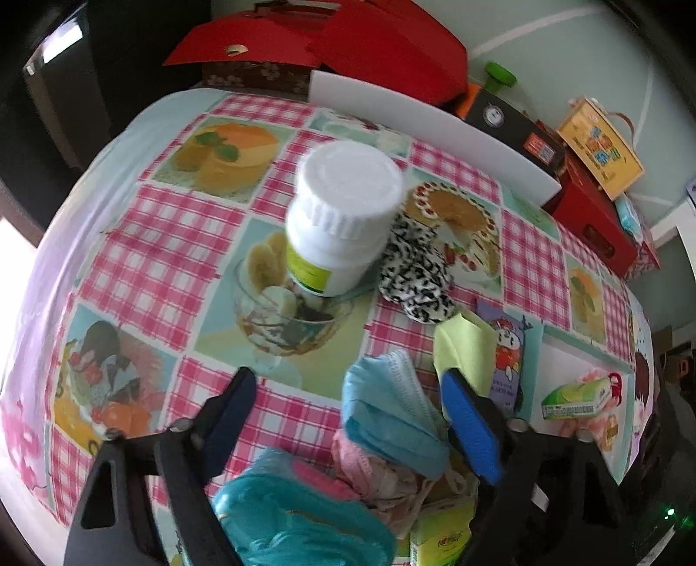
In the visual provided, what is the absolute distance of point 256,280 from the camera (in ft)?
0.60

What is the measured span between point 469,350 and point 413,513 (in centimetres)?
11.4

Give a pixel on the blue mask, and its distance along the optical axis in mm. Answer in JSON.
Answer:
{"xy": [387, 409], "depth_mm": 136}

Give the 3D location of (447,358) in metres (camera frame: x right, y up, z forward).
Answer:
(0.062, -0.037, 0.155)

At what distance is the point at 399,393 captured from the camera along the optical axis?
149mm

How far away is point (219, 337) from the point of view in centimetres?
16.3

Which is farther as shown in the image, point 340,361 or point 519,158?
point 519,158

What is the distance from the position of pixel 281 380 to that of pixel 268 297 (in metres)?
0.06

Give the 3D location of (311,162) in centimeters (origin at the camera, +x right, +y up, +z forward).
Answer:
(-1.5, 5.9, 10.4)

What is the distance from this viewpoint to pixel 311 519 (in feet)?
0.23

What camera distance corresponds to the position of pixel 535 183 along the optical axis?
0.29 meters

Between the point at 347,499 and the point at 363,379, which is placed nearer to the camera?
the point at 347,499

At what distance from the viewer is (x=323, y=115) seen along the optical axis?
25.1 cm

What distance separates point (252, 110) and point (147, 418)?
316 mm

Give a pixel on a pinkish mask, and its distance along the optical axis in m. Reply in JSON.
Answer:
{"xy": [383, 470], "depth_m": 0.126}

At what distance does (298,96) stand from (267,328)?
1.470ft

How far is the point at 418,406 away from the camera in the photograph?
147mm

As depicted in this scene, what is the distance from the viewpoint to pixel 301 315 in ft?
0.60

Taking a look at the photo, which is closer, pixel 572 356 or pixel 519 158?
pixel 572 356
